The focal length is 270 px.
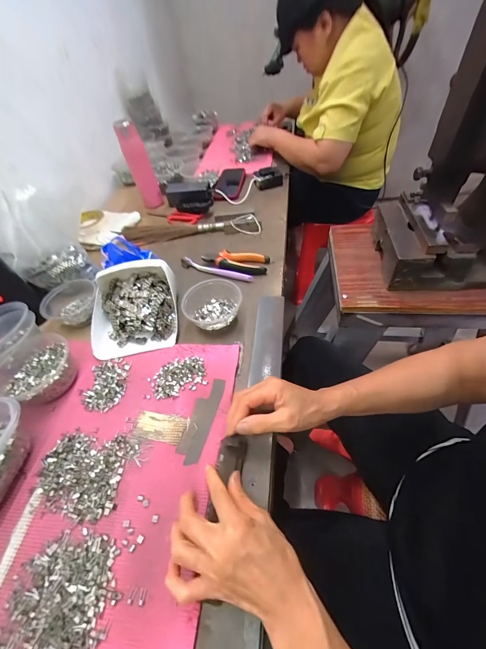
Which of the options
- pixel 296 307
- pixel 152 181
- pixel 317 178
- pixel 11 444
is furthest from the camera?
pixel 296 307

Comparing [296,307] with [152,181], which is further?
[296,307]

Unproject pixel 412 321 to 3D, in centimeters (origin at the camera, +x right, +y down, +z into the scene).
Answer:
(34.6, -0.6, 55.1)

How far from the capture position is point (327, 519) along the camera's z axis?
0.472 m

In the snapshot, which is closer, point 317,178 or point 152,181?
point 152,181

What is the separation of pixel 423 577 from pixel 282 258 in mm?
550

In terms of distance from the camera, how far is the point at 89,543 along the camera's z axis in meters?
0.304

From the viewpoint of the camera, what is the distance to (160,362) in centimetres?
45.6

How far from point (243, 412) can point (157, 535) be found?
0.165 meters

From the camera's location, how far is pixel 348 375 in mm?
544

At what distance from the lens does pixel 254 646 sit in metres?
0.254

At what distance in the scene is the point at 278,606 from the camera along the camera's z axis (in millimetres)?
233

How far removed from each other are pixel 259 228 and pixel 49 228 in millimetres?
461

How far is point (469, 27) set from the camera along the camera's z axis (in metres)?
1.216

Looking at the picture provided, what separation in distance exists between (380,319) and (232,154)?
0.804 m

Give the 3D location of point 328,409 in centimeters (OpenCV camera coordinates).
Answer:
(10.5, 10.4, 33.2)

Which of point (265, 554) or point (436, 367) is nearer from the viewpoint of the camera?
point (265, 554)

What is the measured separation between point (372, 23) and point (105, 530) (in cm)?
118.3

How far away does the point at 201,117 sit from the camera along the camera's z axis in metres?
1.163

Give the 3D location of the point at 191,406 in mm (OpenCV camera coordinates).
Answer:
(-76, 122, 399)

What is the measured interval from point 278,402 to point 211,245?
50.6 centimetres

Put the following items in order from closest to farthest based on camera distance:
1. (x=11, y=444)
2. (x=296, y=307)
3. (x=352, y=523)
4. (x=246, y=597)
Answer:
(x=246, y=597) < (x=11, y=444) < (x=352, y=523) < (x=296, y=307)

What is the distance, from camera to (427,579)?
0.326 m
